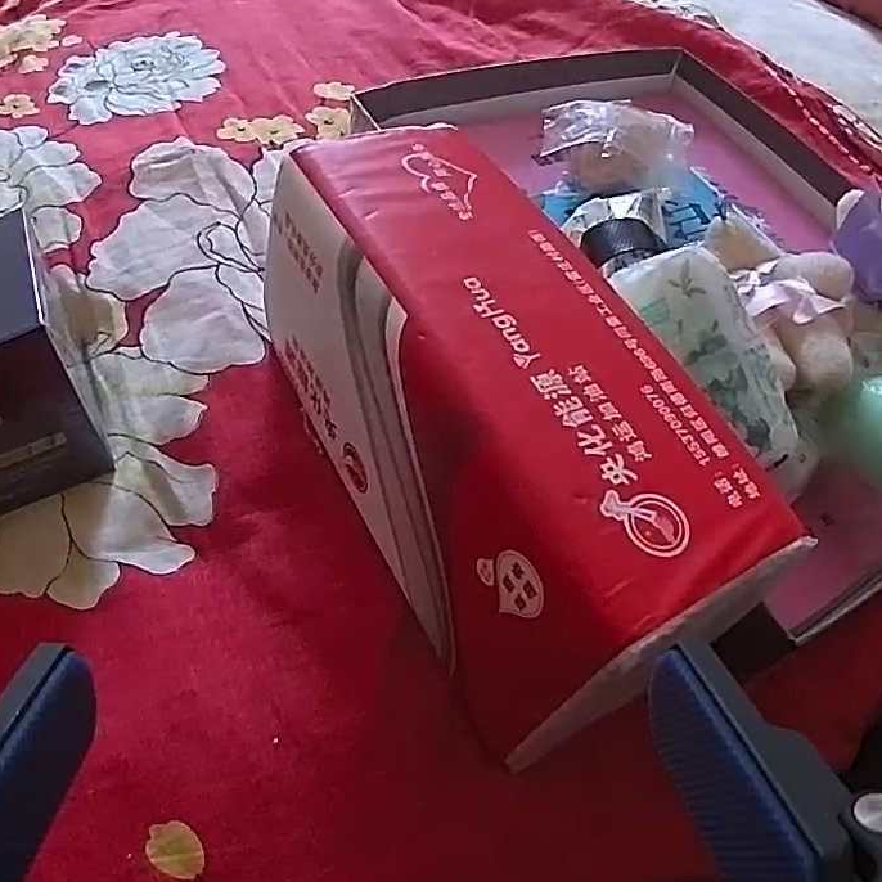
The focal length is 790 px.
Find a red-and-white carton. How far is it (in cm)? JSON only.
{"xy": [553, 491], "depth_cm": 16.8}
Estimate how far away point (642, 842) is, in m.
0.208
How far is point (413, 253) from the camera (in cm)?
21.0
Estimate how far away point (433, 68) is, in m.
0.431
